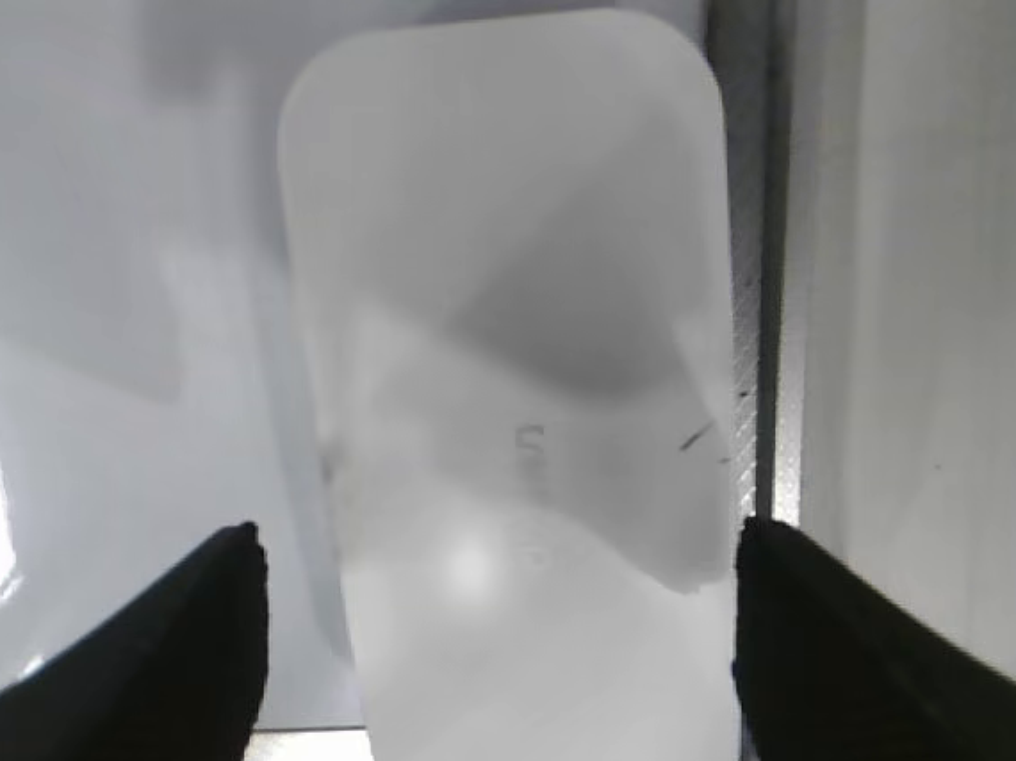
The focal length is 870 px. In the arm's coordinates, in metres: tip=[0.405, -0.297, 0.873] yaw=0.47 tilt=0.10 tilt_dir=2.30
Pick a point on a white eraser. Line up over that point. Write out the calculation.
White eraser: at (510, 410)
Going straight down, the gripper lands at: (496, 545)
Gap right in the image ≈ 0.001 m
Gap up in the image ≈ 0.021 m
Image right, in the arm's axes = (cos(yaw), sin(yaw)) = (cos(0.47), sin(0.47)) = (0.892, 0.453)
Image up, in the arm's axes = (-sin(yaw), cos(yaw)) = (-0.453, 0.892)
Move = gap right × image right + gap up × image up = 0.001 × (0.892, 0.453) + 0.021 × (-0.453, 0.892) = (-0.009, 0.019) m
Target = tip + move = (0.405, -0.297) + (-0.009, 0.019) = (0.396, -0.278) m
Length of the move = √((-0.009)² + 0.019²) = 0.021 m
Lined up before the move (within 0.02 m)? 0.021 ≥ 0.02, so no
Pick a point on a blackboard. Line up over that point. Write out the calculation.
Blackboard: at (91, 357)
Going straight down, the gripper lands at: (496, 545)
Gap right in the image ≈ -0.073 m
Gap up in the image ≈ 0.018 m
Image right, in the arm's axes = (cos(yaw), sin(yaw)) = (cos(0.47), sin(0.47)) = (0.892, 0.453)
Image up, in the arm's axes = (-sin(yaw), cos(yaw)) = (-0.453, 0.892)
Move = gap right × image right + gap up × image up = -0.073 × (0.892, 0.453) + 0.018 × (-0.453, 0.892) = (-0.073, -0.017) m
Target = tip + move = (0.405, -0.297) + (-0.073, -0.017) = (0.332, -0.314) m
Length of the move = √((-0.073)² + (-0.017)²) = 0.075 m
Lined up before the move (within 0.02 m)? 0.075 ≥ 0.02, so no
